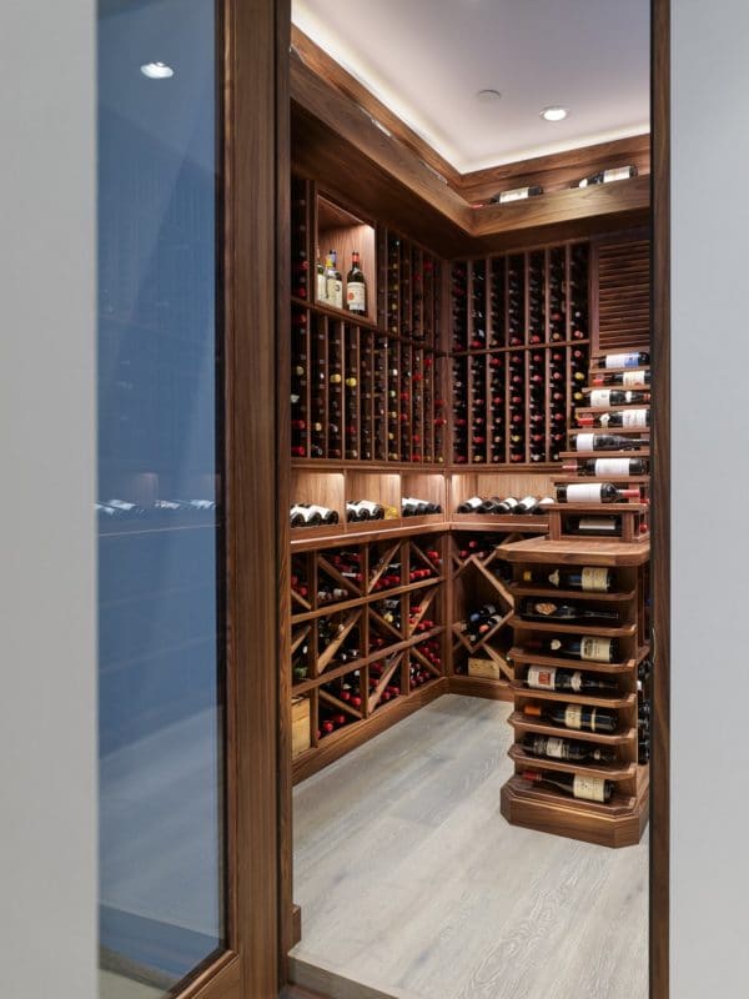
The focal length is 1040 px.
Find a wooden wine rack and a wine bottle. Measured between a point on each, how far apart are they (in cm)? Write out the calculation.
Wooden wine rack: at (623, 671), depth ≈ 295.0 cm
Wine bottle: at (563, 611), depth ≈ 308.2 cm
Gap across the image ≈ 21.4 cm
Depth gap = 308.2 - 295.0 = 13.2 cm
Straight-line distance = √(gap across the image² + depth gap²) = √(21.4² + 13.2²) = 25.1 cm
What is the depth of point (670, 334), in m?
1.979
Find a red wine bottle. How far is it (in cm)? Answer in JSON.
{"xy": [567, 749], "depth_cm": 302.6}
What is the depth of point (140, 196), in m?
1.953
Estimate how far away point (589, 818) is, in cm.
297.8
